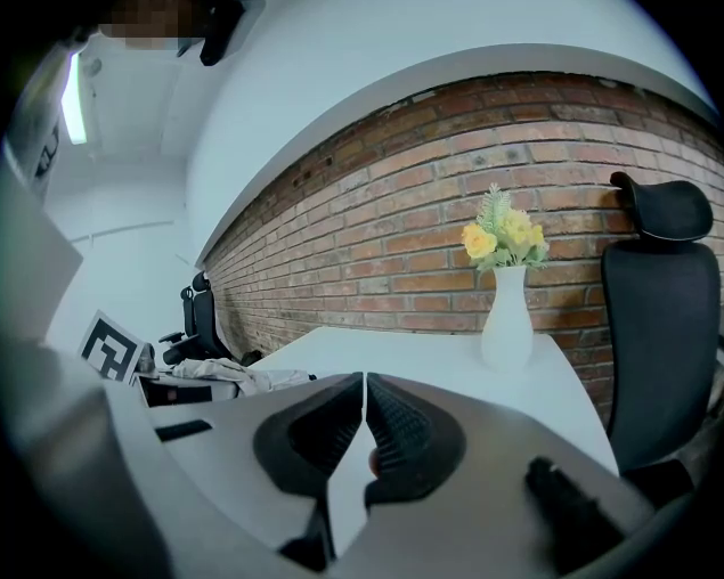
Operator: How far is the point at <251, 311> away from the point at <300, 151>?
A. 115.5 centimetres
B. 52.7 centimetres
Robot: A.
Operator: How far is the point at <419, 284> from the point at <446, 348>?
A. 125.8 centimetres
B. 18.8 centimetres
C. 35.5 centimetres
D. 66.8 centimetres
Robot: B.
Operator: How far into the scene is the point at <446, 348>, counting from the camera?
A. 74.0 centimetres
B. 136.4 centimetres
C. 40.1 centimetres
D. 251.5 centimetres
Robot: C.
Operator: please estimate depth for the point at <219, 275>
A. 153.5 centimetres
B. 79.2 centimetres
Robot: A.
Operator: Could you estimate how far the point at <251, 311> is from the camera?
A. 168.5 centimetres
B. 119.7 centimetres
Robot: B.
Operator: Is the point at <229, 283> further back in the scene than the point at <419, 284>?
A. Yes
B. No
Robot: A.
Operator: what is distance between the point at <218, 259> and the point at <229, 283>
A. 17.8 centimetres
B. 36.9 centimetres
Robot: B.
